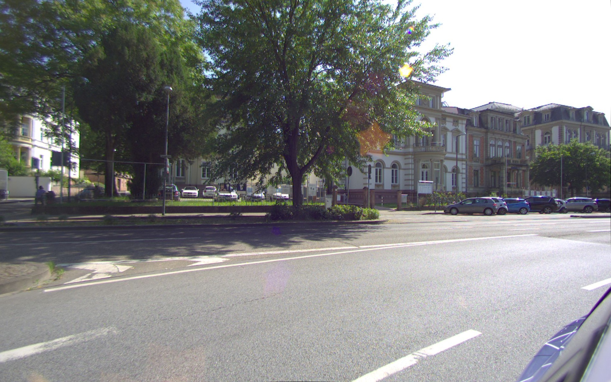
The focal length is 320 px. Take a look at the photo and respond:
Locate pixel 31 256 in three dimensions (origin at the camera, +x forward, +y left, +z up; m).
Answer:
(6.93, 5.91, -1.46)

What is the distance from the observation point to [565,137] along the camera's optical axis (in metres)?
57.6

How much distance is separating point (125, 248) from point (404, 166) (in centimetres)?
3481

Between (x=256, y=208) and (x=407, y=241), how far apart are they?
15610 millimetres

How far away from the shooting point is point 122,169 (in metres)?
34.7

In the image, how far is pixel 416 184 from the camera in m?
37.7

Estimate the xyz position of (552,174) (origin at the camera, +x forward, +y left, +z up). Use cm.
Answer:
(4893, -3890, 187)

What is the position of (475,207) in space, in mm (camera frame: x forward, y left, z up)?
(26441, -14568, -1615)

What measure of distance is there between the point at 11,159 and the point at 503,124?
6739 cm

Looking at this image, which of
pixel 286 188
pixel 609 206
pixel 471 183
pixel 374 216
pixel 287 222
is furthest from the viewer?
pixel 471 183

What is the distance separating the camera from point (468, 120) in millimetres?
44223

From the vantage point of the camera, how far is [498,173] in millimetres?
45824

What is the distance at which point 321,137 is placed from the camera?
15688 mm

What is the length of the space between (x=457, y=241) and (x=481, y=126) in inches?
1633

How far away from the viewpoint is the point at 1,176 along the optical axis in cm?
3552

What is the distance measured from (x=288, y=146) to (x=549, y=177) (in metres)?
51.2

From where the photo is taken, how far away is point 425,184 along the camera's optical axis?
106 feet

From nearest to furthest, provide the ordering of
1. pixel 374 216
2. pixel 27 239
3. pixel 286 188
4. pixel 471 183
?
pixel 27 239
pixel 374 216
pixel 286 188
pixel 471 183

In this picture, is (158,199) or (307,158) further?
(158,199)

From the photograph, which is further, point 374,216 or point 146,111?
point 146,111

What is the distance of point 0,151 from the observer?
130ft

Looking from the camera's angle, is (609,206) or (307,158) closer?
(307,158)

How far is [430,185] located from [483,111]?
21.6m
